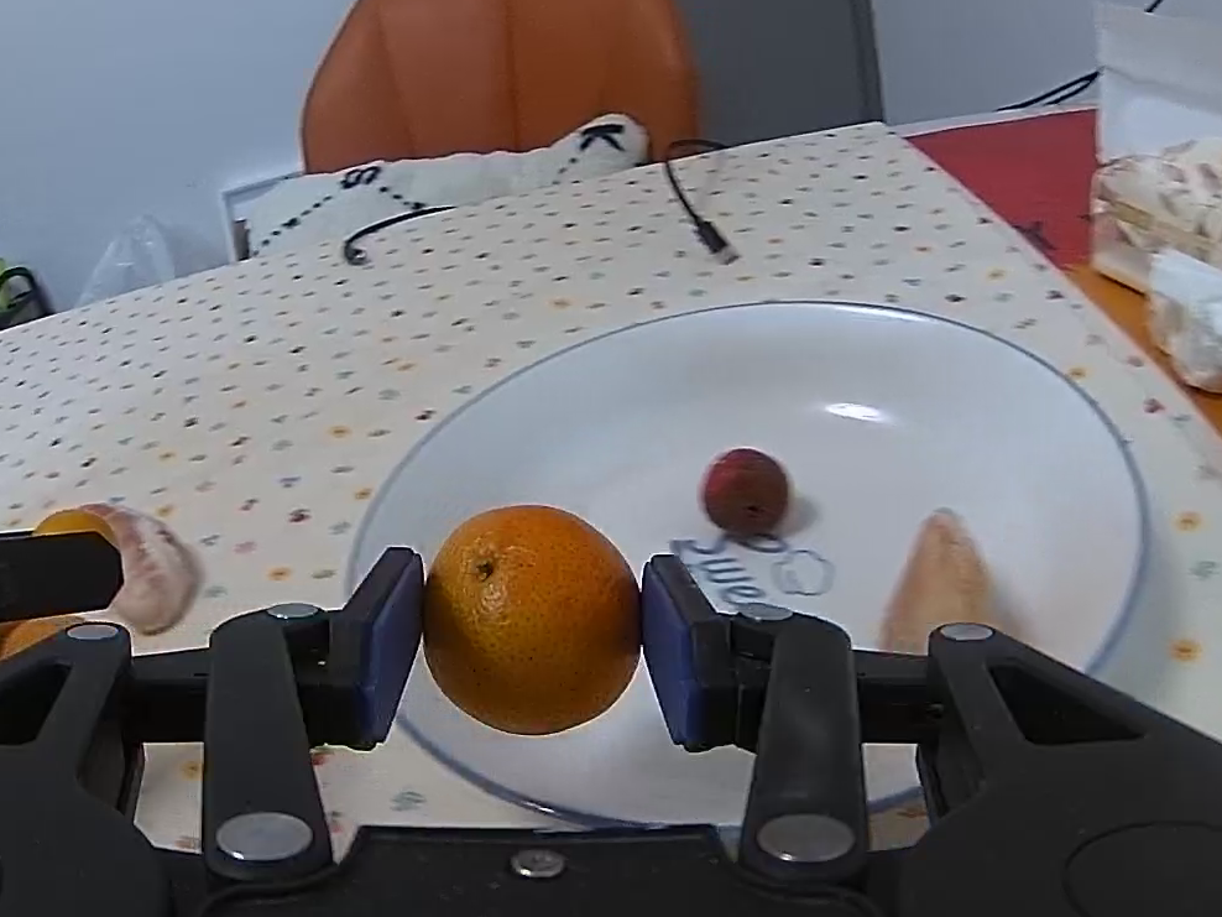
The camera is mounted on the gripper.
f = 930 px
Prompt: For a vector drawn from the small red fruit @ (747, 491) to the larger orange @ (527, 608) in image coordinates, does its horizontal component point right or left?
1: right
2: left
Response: 2

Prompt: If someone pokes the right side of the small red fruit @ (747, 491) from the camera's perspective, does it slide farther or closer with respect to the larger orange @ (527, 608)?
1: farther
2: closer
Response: 2

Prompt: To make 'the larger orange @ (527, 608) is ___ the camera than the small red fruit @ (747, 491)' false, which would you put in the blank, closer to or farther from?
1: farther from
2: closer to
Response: 1

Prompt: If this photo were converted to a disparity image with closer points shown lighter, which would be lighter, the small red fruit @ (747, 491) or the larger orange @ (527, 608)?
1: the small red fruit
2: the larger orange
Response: 2

